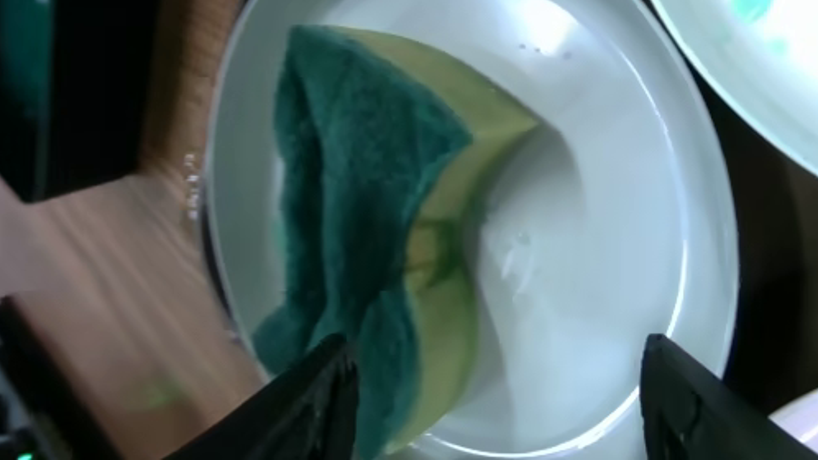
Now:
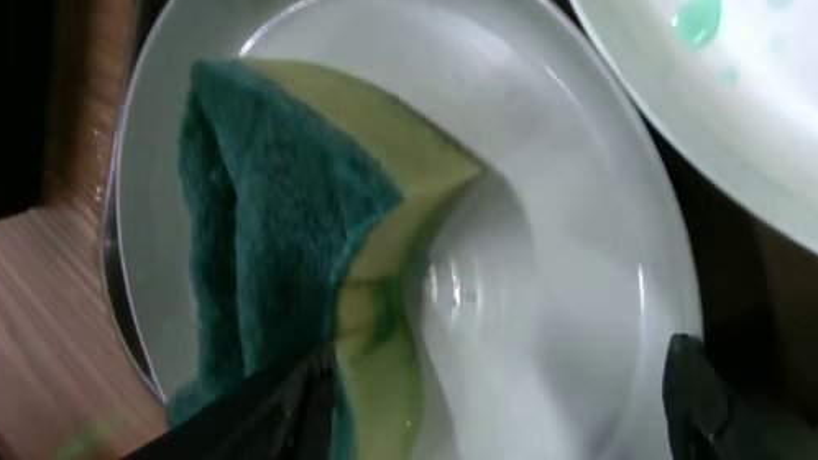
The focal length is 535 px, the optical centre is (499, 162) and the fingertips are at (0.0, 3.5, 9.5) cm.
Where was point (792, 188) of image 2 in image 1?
out of view
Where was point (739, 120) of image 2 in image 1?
[787, 84]
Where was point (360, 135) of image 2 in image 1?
[435, 87]
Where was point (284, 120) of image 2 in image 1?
[371, 72]
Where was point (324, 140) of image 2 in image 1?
[405, 88]
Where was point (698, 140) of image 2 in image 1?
[749, 98]
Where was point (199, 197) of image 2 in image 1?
[291, 146]
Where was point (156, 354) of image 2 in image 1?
[241, 300]
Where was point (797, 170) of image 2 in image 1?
out of view
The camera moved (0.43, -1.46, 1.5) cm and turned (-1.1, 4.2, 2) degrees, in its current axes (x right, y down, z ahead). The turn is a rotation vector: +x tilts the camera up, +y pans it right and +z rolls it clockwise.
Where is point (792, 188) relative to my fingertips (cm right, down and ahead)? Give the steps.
In image 1: out of view, so can't triangulate
Estimated depth ≈ 9.3 cm
Right of the camera = (x - centre x) * depth / focal length = (792 - 499) * 9.3 / 535 = 5.1 cm
Down from the camera = (y - centre y) * depth / focal length = (188 - 162) * 9.3 / 535 = 0.5 cm
From the fingertips = (right, down, depth) - fingertips = (5.1, 0.5, 9.3) - (0.0, 3.5, 9.5) = (5.1, -3.0, -0.2) cm
Is that point where the fingertips would close? no
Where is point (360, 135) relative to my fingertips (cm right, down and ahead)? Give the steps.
In image 1: (435, 87)
Lens distortion: small
Corrected for the turn = (435, 87) rotated by (1.1, -4.2, -2) degrees = (392, 79)
Disparity in y = 79 - 135 = -56 px
Pixels from centre = 79 - 162 = -83 px
Depth = (focal length * move down - pixels from centre * move ahead) / disparity = (535 * (-1.46) - (-83) * 1.5) / (-56) = (-781.1 - (-124.5)) / (-56) = -656.6 / (-56) = 11.7 cm
Right of the camera = (x - centre x) * depth / focal length = (360 - 499) * 11.7 / 535 = -3.0 cm
Down from the camera = (y - centre y) * depth / focal length = (135 - 162) * 11.7 / 535 = -0.6 cm
From the fingertips = (right, down, depth) - fingertips = (-3.0, -0.6, 11.7) - (0.0, 3.5, 9.5) = (-3.0, -4.1, 2.2) cm
Is that point where the fingertips would close? no
